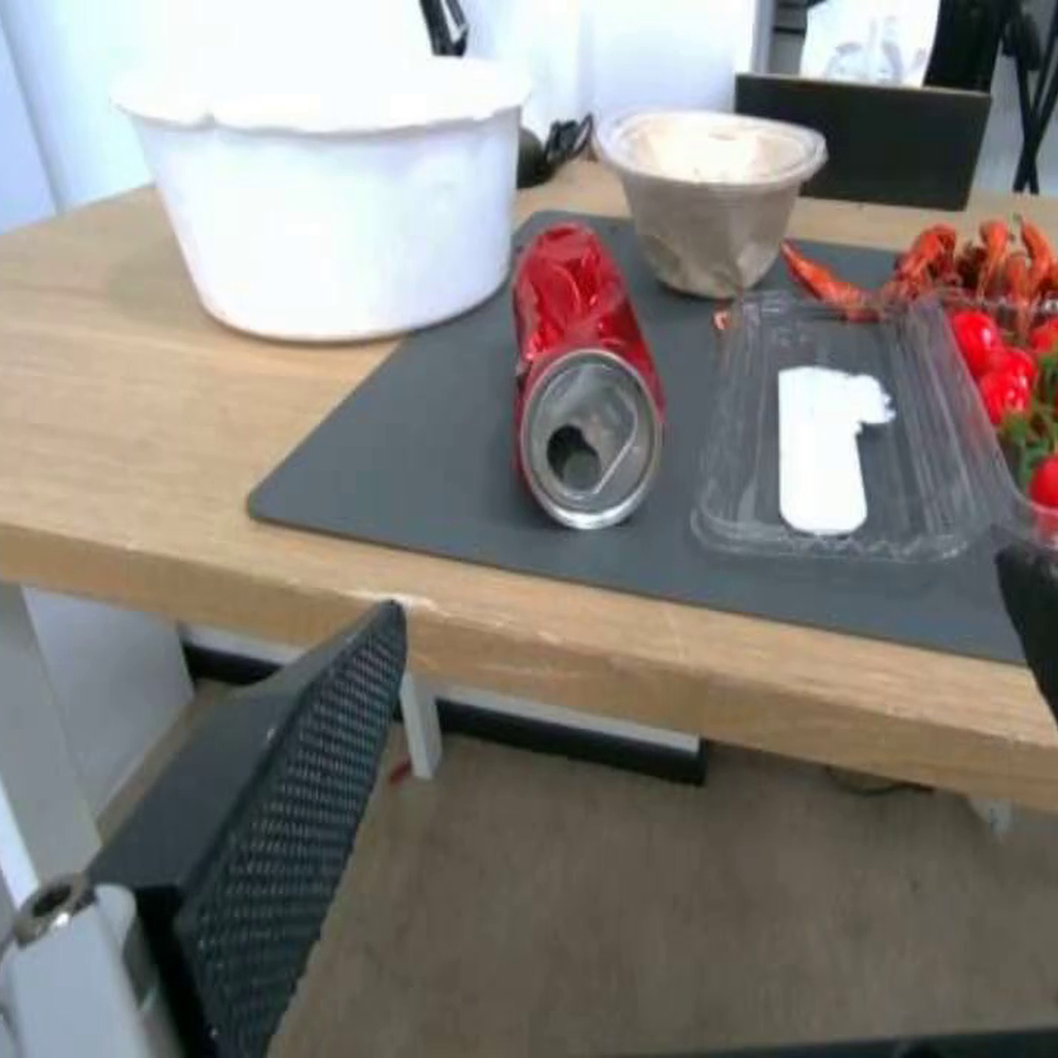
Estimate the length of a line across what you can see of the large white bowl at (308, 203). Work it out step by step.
True size ≈ 18.4 cm
Edge pixels: (168, 211), (513, 193)
Apparent size = √((513 − 168)² + (211 − 193)²) = 345 px
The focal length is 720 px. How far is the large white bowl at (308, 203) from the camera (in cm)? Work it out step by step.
Depth = focal length × true size ÷ apparent size = 720 × 18.4 ÷ 345 = 38.4 cm
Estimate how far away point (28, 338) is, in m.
0.401
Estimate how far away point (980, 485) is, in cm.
26.3
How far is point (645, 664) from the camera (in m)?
0.235
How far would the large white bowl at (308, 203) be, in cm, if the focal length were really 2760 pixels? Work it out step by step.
Depth = focal length × true size ÷ apparent size = 2760 × 18.4 ÷ 345 = 147.2 cm
